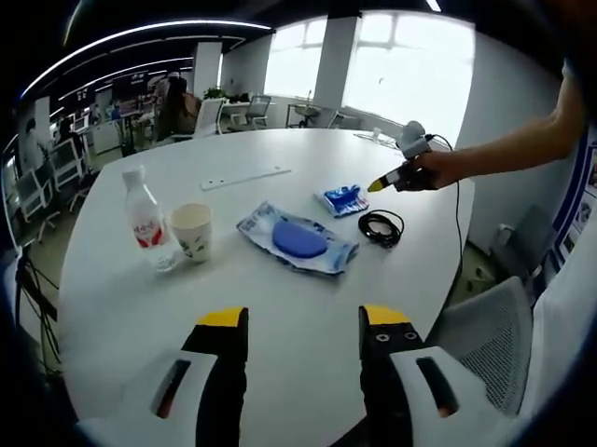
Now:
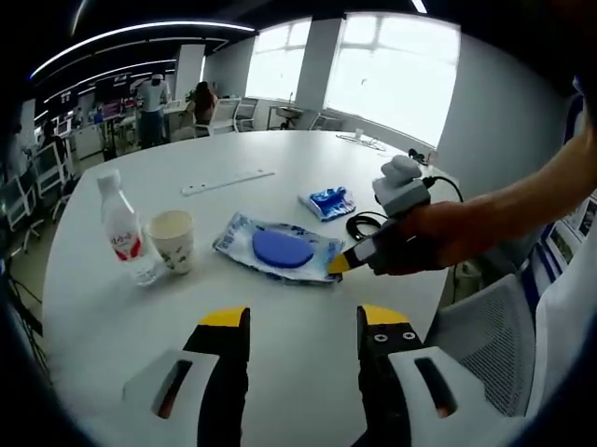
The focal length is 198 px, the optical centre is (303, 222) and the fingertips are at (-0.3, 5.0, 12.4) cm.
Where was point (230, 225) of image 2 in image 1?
[248, 218]
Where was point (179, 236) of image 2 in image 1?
[199, 226]
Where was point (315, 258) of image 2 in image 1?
[326, 252]
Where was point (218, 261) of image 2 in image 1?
[233, 252]
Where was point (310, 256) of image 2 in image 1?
[324, 249]
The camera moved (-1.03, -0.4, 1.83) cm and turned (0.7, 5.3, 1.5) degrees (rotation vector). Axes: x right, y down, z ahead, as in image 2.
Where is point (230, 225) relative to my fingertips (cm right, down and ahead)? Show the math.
Match in image 1: (248, 218)
Lens distortion: small
With the camera's turn undone = (248, 218) rotated by (-0.7, -5.3, -1.5) degrees = (228, 222)
Parallax in y = 222 - 225 = -3 px, too small to triangulate
Depth: about 33.9 cm
Right of the camera: about -13.2 cm
Down from the camera: about 0.6 cm
Offset = (right, down, depth) - fingertips = (-13.2, 0.6, 33.9) - (-0.3, 5.0, 12.4) = (-12.9, -4.4, 21.5) cm
If I closed now, would that point be between the fingertips? no
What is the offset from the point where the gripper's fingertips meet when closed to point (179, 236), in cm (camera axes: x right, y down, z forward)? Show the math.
Match in image 1: (199, 226)
Lens distortion: too large to triangulate
Depth: about 21.5 cm
Right of the camera: about -15.8 cm
Down from the camera: about 1.7 cm
Offset = (right, down, depth) - fingertips = (-15.8, 1.7, 21.5) - (-0.3, 5.0, 12.4) = (-15.5, -3.3, 9.1) cm
If I closed now, would that point be between the fingertips? no
